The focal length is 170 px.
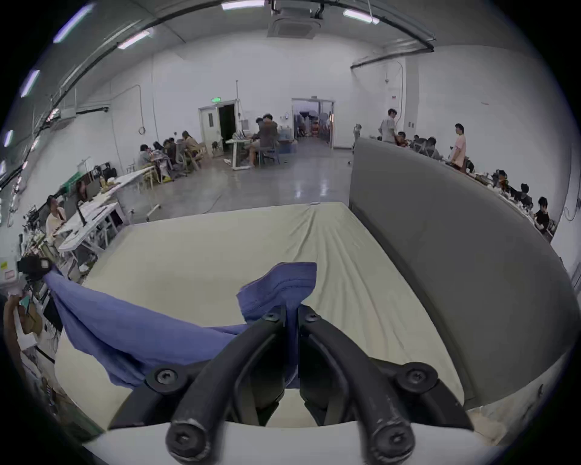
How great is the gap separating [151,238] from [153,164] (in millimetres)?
4142

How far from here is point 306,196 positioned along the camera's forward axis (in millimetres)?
2702

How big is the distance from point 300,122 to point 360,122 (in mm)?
2567

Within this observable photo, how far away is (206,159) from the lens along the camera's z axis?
18.513 ft

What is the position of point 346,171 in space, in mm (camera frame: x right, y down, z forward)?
(1373, -1509, 3937)

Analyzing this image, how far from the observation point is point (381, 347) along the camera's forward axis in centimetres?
44.6

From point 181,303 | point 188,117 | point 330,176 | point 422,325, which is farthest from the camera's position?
point 188,117

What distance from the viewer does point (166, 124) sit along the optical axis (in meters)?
4.759

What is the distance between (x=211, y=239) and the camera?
3.130ft

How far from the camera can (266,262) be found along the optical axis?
802 millimetres

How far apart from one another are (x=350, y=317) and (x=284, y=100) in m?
7.022

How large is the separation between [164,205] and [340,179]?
3.541m

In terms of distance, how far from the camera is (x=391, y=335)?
0.472 m

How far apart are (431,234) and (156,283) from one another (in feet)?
4.087

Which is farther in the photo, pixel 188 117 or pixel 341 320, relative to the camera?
pixel 188 117

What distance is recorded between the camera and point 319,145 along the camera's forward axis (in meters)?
6.953

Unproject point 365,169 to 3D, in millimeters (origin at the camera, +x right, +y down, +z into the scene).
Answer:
(461, -385, 949)

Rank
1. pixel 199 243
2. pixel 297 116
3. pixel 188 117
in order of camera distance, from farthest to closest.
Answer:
1. pixel 297 116
2. pixel 188 117
3. pixel 199 243

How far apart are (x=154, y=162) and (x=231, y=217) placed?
14.355 ft

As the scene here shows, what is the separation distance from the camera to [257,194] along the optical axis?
2.772 m

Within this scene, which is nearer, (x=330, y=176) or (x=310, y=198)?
(x=310, y=198)

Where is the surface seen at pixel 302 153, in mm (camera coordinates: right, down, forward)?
(418, -2730, 5542)

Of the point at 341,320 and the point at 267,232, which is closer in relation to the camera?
the point at 341,320
